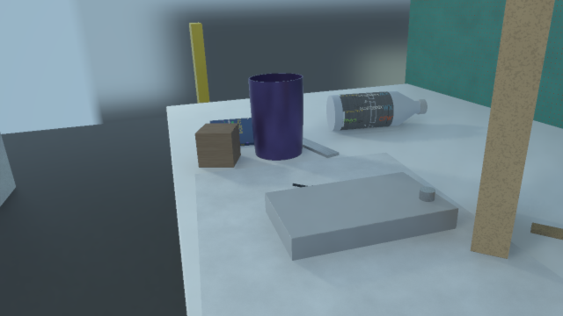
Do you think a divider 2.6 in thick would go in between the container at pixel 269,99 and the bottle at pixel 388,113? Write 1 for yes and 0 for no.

1

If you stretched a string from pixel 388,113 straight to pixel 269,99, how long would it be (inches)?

Roughly 10.7 in.

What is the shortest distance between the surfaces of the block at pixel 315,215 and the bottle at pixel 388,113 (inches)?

Roughly 10.2 in.

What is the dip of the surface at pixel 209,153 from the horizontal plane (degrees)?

Roughly 90 deg.

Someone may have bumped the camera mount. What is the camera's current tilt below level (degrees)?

Roughly 20 deg.

